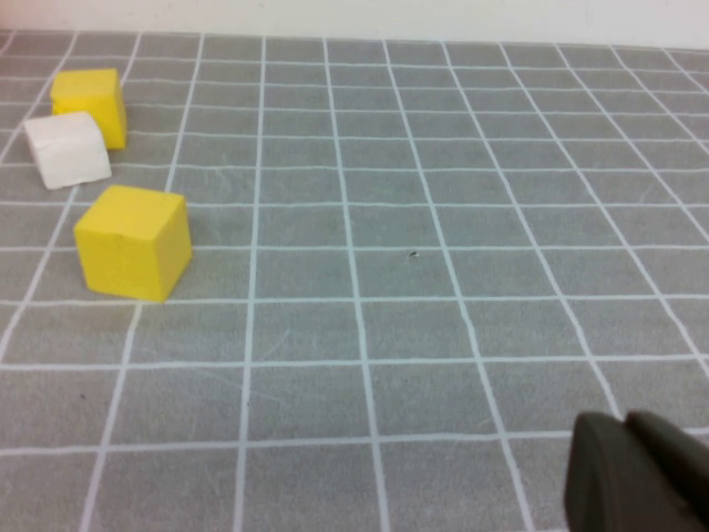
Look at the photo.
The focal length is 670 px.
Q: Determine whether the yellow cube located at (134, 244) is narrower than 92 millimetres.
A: Yes.
